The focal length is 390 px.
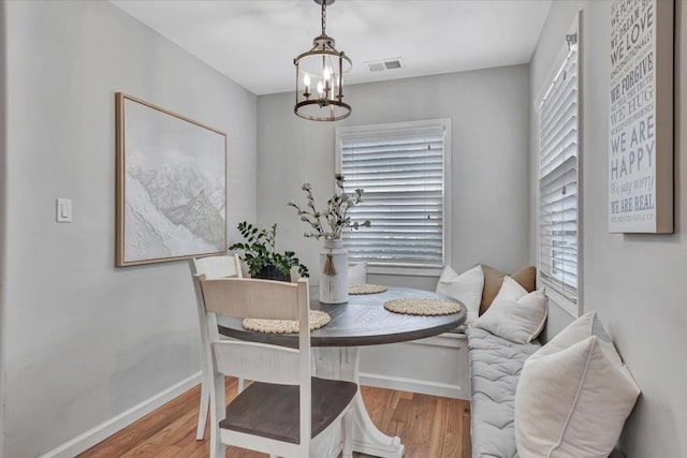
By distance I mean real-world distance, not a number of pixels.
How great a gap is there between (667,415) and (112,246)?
253 cm

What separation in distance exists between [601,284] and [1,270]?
2391 mm

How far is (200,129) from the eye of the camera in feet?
9.75

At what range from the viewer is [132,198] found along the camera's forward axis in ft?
7.78

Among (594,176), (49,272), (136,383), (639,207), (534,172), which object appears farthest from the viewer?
(534,172)

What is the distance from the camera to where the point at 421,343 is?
2.72m

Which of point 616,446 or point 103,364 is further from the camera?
point 103,364

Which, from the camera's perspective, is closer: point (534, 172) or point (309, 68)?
point (309, 68)

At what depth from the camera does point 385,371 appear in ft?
9.37

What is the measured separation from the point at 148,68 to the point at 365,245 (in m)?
2.12

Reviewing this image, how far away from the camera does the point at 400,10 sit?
91.7 inches

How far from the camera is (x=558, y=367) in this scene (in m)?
1.09

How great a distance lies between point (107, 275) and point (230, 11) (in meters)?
1.72

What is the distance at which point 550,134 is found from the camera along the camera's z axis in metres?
2.31

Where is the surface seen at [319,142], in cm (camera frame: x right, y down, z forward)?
(-23, -81, 364)

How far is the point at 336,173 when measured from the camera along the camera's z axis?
11.5 feet

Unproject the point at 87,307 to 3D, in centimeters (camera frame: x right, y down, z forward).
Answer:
(-139, 42, 211)

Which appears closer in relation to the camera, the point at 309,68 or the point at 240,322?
the point at 240,322

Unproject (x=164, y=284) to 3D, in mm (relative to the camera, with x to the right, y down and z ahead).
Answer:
(-1224, 382, 2666)

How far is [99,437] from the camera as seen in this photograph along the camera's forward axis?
214cm

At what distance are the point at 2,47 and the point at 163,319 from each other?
1.72 m

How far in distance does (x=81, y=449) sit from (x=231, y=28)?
2603mm

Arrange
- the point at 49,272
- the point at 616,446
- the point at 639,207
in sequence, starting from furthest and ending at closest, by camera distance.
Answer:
the point at 49,272, the point at 616,446, the point at 639,207
